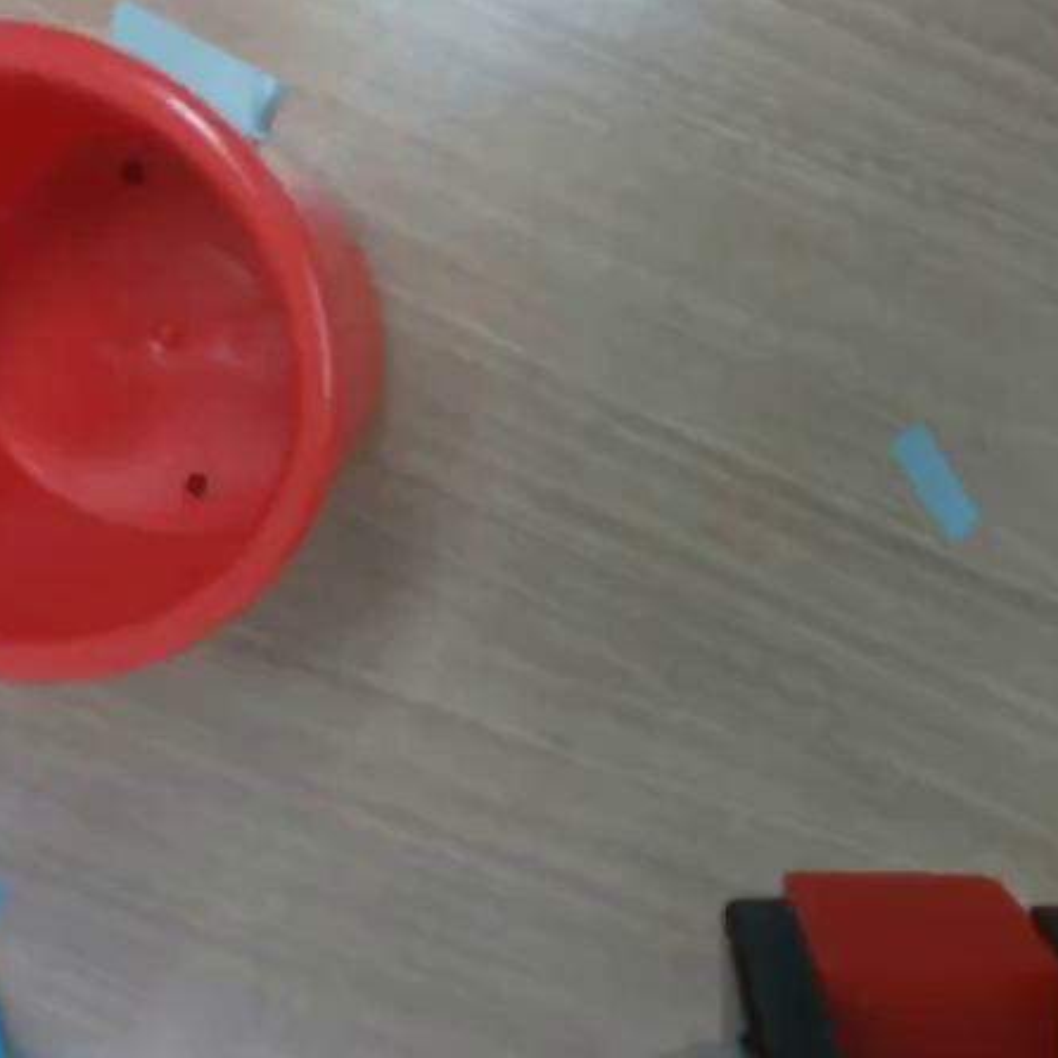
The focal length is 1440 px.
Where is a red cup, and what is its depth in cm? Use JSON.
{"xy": [124, 321], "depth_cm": 27.6}
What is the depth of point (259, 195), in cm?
20.3
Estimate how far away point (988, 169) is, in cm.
26.9
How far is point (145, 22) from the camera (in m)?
0.270
